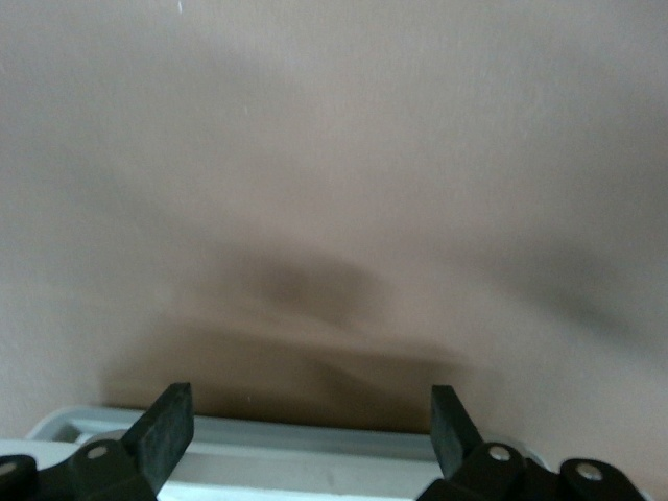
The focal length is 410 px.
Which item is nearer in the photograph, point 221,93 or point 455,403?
point 455,403

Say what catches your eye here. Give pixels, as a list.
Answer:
- pale drawer (304,450)

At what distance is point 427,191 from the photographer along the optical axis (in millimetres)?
191

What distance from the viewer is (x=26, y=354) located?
0.745ft

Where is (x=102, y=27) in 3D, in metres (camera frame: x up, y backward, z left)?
(0.096, -0.169, 0.099)

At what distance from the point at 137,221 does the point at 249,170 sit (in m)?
0.063

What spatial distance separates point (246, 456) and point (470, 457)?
111 mm

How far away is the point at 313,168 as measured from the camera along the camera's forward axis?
0.188 m

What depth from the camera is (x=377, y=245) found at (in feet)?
0.661

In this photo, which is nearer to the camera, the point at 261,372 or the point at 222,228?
the point at 222,228

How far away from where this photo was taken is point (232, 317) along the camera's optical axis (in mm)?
217

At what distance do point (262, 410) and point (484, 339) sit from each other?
134 millimetres

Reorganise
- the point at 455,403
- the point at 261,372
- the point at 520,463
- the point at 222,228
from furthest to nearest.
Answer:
1. the point at 261,372
2. the point at 222,228
3. the point at 455,403
4. the point at 520,463

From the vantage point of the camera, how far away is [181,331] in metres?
0.221

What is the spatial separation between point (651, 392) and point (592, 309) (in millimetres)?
70

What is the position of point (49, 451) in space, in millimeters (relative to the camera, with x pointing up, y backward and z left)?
(-89, -182, 131)

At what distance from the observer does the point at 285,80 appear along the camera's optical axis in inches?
6.90

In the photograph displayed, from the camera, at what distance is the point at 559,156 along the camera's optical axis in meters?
0.184
